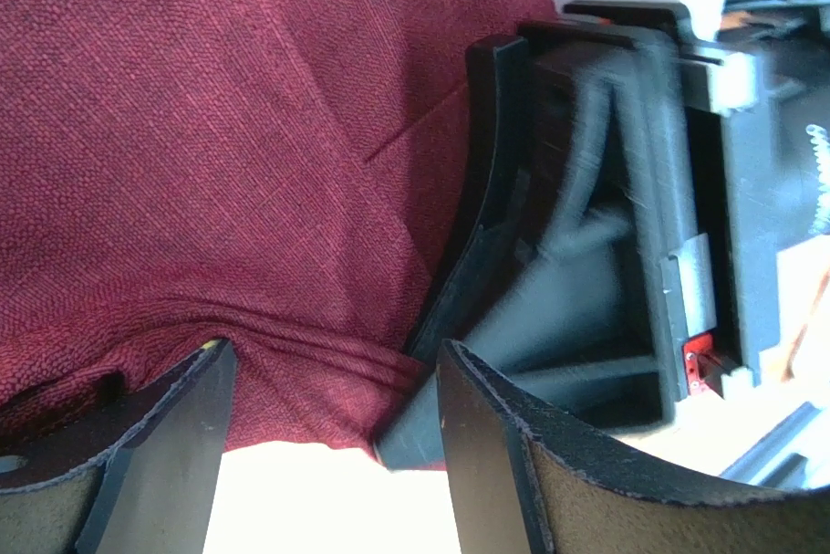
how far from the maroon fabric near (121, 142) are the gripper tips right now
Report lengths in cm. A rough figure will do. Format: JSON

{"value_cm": 7}

